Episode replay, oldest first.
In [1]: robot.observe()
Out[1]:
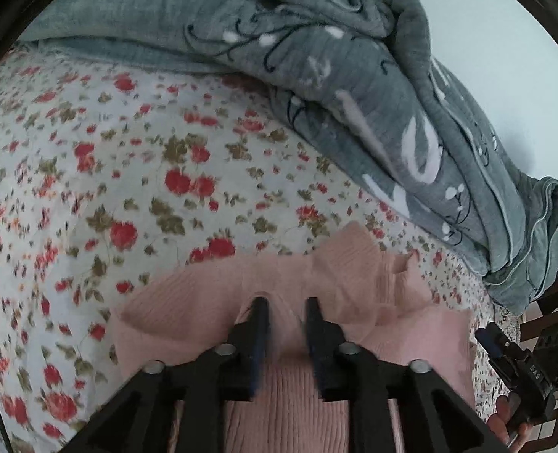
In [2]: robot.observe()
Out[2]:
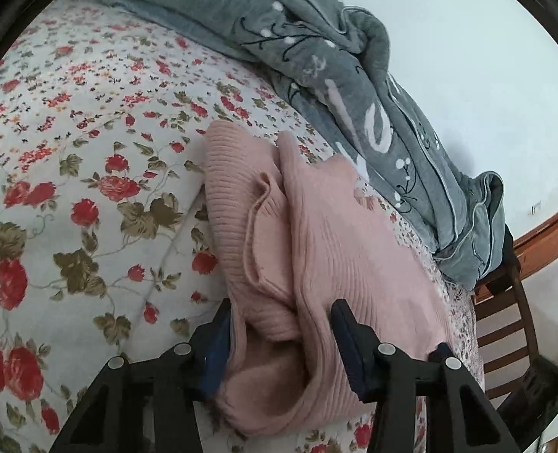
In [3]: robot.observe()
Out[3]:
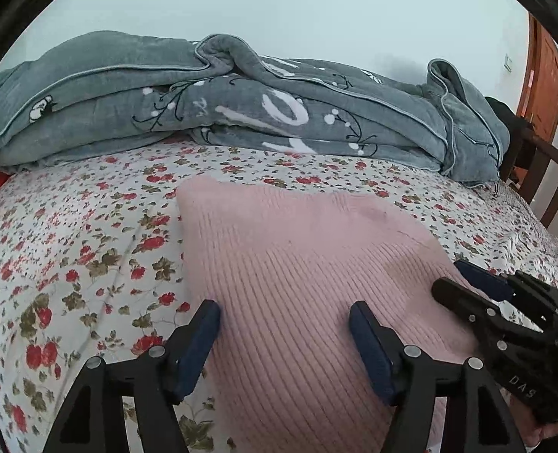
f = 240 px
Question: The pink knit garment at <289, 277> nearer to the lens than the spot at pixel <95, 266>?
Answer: yes

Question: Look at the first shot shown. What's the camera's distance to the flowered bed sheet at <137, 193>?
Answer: about 148 millimetres

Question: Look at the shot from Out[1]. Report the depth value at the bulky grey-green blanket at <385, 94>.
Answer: about 191 millimetres

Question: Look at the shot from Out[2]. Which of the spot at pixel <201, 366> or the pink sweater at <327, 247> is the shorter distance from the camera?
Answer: the spot at pixel <201, 366>

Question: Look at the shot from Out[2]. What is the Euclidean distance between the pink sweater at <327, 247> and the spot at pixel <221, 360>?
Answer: about 81 millimetres

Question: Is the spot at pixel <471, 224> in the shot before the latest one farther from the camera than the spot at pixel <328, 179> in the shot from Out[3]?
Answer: yes

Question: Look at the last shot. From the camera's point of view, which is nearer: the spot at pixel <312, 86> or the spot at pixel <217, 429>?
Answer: the spot at pixel <217, 429>

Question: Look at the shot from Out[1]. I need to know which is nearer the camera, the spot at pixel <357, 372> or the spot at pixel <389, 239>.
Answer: the spot at pixel <357, 372>

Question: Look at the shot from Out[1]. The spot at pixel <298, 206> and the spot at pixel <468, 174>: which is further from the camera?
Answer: the spot at pixel <468, 174>

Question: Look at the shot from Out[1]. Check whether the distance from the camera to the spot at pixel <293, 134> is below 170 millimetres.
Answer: no

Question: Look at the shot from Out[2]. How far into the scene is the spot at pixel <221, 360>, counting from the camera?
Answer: about 77 millimetres

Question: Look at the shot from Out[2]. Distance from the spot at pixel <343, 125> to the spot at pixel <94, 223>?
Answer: about 382 millimetres

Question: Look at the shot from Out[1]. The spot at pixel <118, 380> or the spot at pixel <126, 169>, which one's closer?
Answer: the spot at pixel <118, 380>

